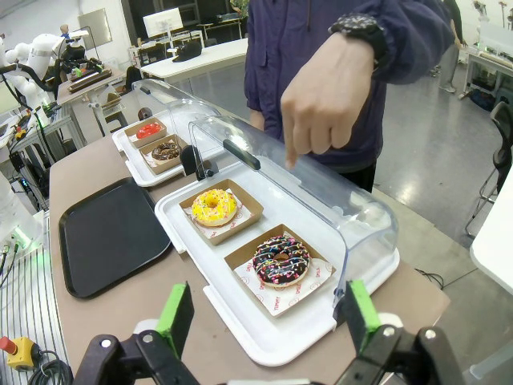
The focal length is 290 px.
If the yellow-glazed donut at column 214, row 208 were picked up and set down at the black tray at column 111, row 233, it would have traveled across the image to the left.
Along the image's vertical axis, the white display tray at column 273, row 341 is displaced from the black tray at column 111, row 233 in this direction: down.
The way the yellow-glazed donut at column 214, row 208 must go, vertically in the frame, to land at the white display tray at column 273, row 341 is down.
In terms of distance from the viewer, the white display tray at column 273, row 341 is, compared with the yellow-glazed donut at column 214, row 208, closer.
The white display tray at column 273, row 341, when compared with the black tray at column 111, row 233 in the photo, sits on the right.
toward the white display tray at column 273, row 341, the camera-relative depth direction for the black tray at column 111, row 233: closer
